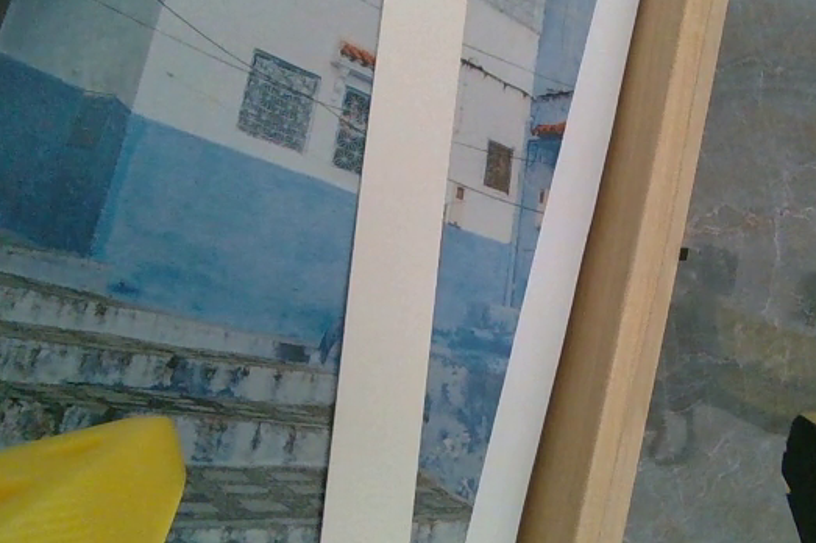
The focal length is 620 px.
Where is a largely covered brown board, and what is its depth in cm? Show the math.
Pixel: (590, 448)
Opposite edges: (597, 210), (682, 228)
Size in pixels = √((682 - 597)² + (228 - 210)²) = 87 px
True size ≈ 2.6 cm
Depth = focal length · true size / size in pixels = 620 · 2.6 / 87 = 18.5 cm
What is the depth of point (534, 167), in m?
0.187
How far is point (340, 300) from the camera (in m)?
0.157
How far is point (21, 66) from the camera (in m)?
0.123
